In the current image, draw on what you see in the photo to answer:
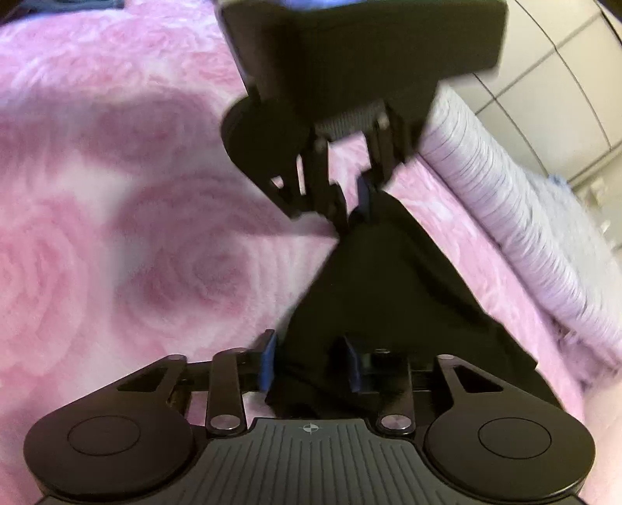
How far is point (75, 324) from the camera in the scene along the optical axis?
115mm

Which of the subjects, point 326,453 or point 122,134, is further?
point 122,134

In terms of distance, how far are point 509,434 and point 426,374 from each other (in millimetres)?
38

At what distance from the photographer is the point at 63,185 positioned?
0.443 ft

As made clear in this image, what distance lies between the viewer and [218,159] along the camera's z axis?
0.21 meters

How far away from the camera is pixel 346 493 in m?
0.04

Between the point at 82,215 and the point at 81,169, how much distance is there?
38 mm

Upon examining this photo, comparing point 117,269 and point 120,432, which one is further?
point 117,269

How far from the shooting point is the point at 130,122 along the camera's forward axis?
179 millimetres

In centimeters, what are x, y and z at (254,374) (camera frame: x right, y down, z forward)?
(-1.6, 3.7, 9.0)

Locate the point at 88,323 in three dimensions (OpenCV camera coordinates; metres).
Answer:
(-0.112, 0.031, 0.119)

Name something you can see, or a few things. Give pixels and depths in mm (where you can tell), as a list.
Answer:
- black cloth (389, 280)
- striped fabric (544, 249)
- rose blanket (117, 241): 145 mm

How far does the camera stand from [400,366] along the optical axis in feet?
0.27

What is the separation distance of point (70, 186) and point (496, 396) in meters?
0.23

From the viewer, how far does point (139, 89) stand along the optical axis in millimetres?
194

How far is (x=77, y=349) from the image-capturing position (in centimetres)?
11.0

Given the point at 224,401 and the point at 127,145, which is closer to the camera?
the point at 224,401

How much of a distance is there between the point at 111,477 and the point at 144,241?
5.76 inches
